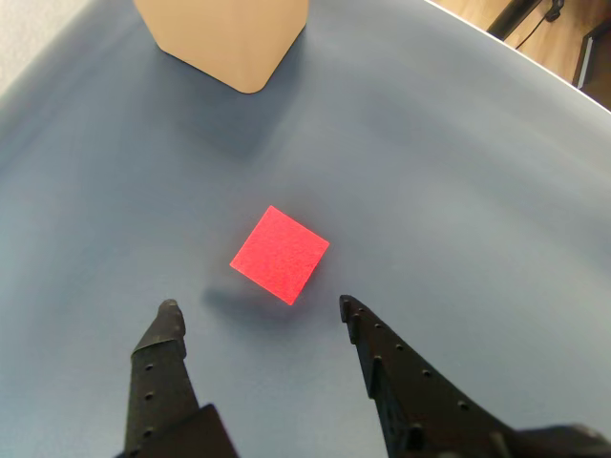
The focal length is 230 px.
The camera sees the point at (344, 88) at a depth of 18.3 cm.
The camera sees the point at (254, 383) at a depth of 15.4 cm.
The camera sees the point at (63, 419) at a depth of 14.5 cm.
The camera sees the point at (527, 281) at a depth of 17.5 cm.
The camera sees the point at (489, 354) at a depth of 16.7 cm.
